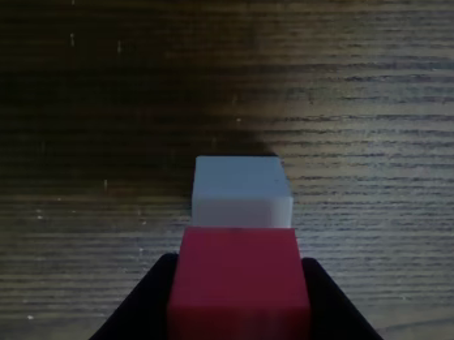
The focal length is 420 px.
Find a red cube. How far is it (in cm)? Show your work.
Location: (238, 306)
Edges: (171, 293), (307, 293)
Span in pixels = 307 - 171 = 136 px
Actual span ≈ 2.5 cm
Depth = focal length · actual span / span in pixels = 420 · 2.5 / 136 = 7.7 cm
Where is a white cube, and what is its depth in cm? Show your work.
Location: (240, 198)
Edges: (193, 192), (290, 192)
Span in pixels = 290 - 193 = 97 px
Actual span ≈ 2.5 cm
Depth = focal length · actual span / span in pixels = 420 · 2.5 / 97 = 10.8 cm
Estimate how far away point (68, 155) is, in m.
0.130
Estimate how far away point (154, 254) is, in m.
0.143
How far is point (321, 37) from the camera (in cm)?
12.1
